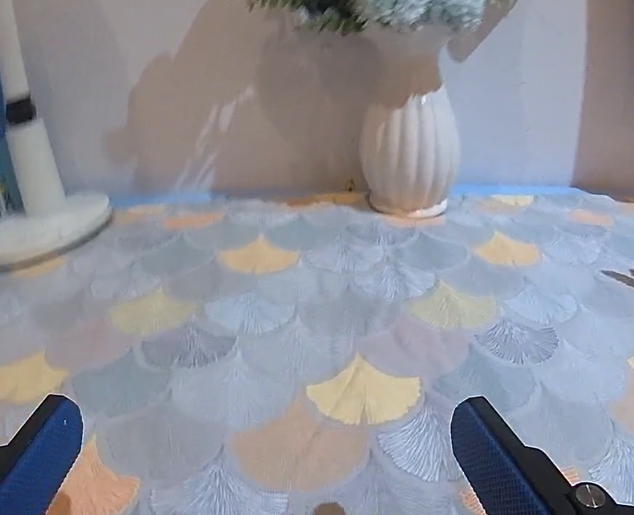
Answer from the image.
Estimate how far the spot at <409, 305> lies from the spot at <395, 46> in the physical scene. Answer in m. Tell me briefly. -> Close to 0.204 meters.
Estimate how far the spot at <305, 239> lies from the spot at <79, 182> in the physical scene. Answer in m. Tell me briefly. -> Close to 0.299 meters.
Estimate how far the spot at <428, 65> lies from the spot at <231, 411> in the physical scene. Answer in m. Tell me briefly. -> Close to 0.301 meters.
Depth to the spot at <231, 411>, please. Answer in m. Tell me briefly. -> Maybe 0.197 meters.
